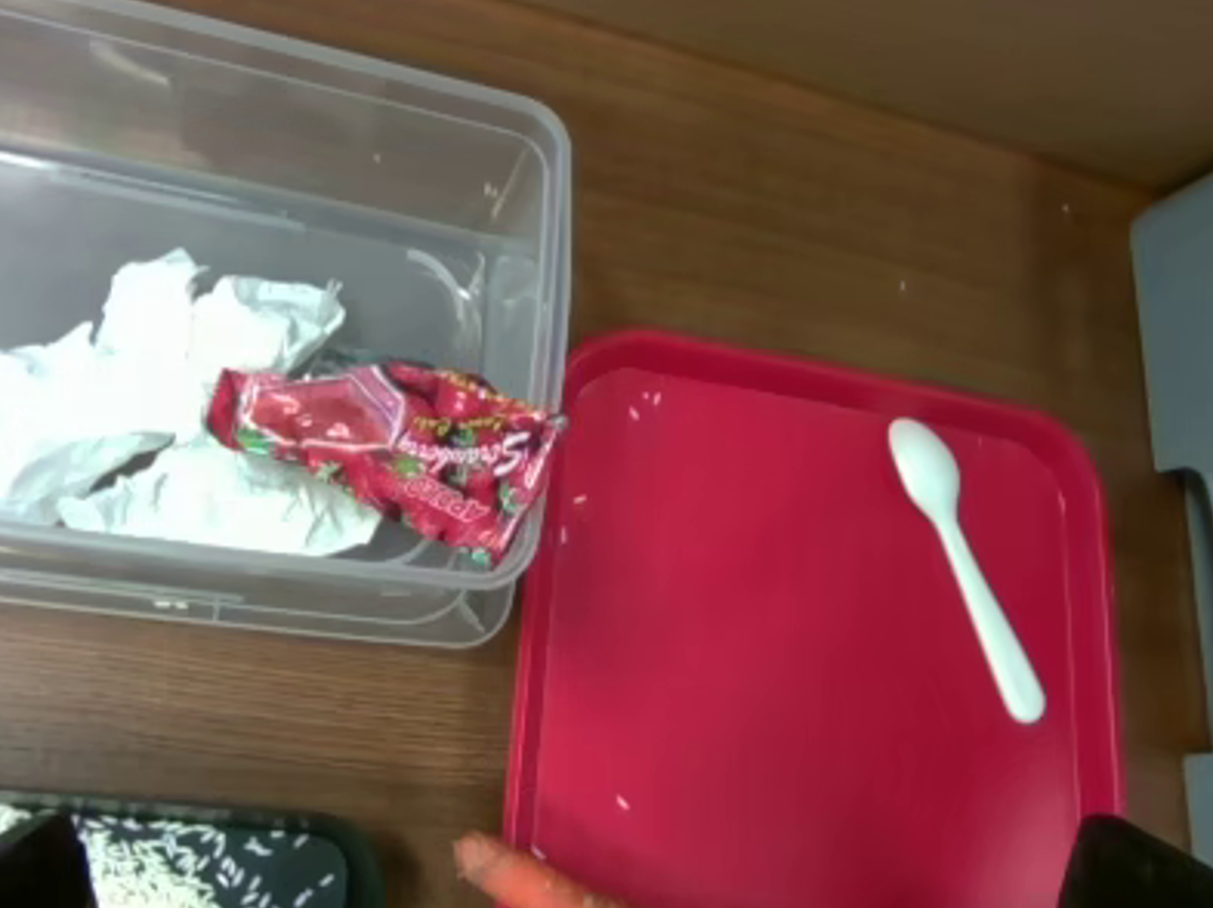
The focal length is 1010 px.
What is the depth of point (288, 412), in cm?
36.0
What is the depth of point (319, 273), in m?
0.44
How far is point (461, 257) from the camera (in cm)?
45.3
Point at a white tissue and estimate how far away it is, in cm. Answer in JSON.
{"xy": [229, 498], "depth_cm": 38.3}
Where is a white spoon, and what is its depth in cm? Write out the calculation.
Location: (930, 474)
Edge pixels: (906, 422), (1040, 714)
Apparent size = sqrt((1040 - 906)^2 + (714 - 422)^2) = 321 px
Physical size: about 15.5 cm
Depth = focal length * physical size / apparent size = 1010 * 15.5 / 321 = 48.8 cm
